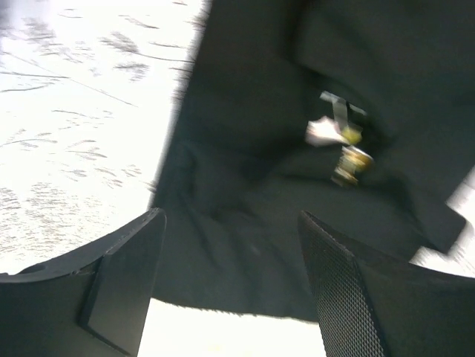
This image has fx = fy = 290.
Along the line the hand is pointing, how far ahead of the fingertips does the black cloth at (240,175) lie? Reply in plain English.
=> Along the tool axis, the black cloth at (240,175) sits beyond the tool tip by 2.9 inches.
